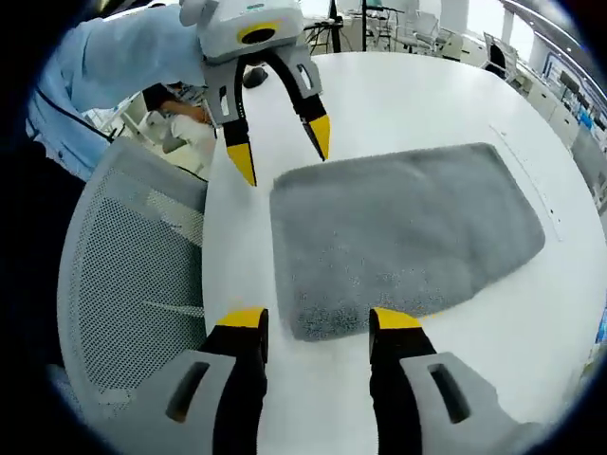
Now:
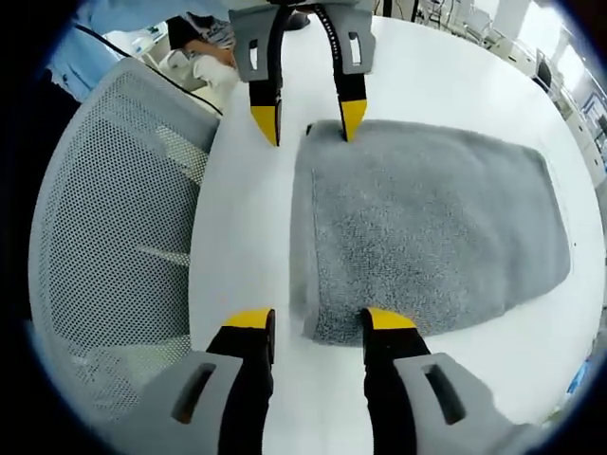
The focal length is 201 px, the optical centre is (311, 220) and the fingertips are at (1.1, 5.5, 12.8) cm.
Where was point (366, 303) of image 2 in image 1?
[340, 305]
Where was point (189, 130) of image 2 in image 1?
[183, 195]
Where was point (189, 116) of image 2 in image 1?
[181, 183]
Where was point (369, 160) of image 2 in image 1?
[328, 195]
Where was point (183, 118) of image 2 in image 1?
[177, 187]
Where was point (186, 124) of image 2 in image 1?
[180, 191]
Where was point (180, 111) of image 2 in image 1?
[174, 181]
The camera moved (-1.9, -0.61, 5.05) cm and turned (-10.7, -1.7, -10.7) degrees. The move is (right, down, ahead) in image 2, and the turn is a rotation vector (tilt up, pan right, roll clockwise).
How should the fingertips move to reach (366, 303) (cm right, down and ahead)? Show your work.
Match in image 1: (340, 305)
Lens distortion: too large to triangulate
Estimated depth ≈ 12.2 cm
Right of the camera ≈ 3.6 cm
Down from the camera ≈ 5.5 cm
Offset = (right, down, depth) - fingertips = (3.6, 5.5, 12.2) - (1.1, 5.5, 12.8) = (2.5, 0.0, -0.6) cm
If I closed now, would that point be between the fingertips? maybe
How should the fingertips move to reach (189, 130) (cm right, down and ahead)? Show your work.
Match in image 1: (183, 195)
Lens distortion: too large to triangulate
Estimated depth ≈ 18.7 cm
Right of the camera ≈ -14.5 cm
Down from the camera ≈ -10.7 cm
Offset = (right, down, depth) - fingertips = (-14.5, -10.7, 18.7) - (1.1, 5.5, 12.8) = (-15.6, -16.2, 5.9) cm
If I closed now, would that point be between the fingertips? no
